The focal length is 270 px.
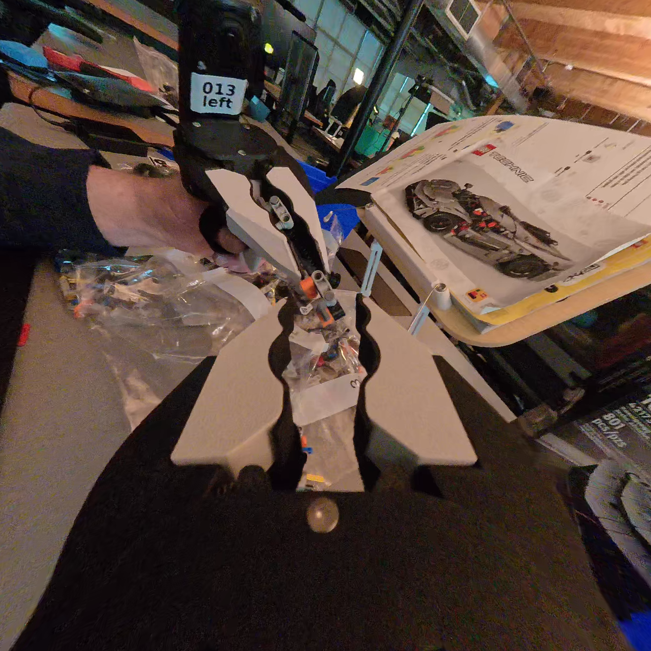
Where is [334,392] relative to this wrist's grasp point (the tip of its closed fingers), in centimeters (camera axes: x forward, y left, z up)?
(19.2, -1.1, -10.0)

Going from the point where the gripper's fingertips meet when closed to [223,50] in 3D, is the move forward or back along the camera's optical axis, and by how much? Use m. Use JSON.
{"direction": "forward", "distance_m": 0.024}

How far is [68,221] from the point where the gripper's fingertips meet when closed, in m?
0.270

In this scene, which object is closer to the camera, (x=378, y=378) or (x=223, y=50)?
(x=378, y=378)

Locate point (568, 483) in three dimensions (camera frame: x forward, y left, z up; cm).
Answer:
(33.6, -30.0, -19.4)

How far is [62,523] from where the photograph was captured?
0.177m

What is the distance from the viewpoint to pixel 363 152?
102.87 inches

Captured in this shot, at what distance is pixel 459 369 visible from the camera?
21.98 inches

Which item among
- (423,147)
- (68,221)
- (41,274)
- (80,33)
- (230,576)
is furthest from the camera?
(80,33)

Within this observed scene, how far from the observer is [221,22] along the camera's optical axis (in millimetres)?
162

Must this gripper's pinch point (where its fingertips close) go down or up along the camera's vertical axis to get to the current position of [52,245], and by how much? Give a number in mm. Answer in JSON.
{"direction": "up", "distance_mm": 64}

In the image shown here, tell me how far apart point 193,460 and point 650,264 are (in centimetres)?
40.3

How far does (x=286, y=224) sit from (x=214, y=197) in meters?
0.049

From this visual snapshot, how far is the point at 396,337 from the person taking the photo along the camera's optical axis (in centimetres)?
10.2

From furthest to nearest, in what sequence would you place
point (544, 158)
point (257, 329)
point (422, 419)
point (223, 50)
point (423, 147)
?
point (423, 147), point (544, 158), point (223, 50), point (257, 329), point (422, 419)

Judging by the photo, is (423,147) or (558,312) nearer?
(558,312)

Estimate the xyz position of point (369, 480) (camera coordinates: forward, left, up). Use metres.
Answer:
(0.290, -0.046, -0.165)

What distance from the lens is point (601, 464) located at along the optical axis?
0.313m

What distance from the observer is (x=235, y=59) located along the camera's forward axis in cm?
18.4

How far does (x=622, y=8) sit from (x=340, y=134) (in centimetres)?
346.2

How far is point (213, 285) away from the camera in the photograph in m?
0.352

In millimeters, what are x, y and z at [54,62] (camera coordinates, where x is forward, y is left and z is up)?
(612, 608, 588)

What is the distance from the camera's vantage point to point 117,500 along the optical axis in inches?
2.15

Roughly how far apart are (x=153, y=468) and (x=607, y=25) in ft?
20.812

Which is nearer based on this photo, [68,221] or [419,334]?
[68,221]

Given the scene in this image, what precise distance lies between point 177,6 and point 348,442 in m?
0.373

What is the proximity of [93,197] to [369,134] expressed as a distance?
307.1 centimetres
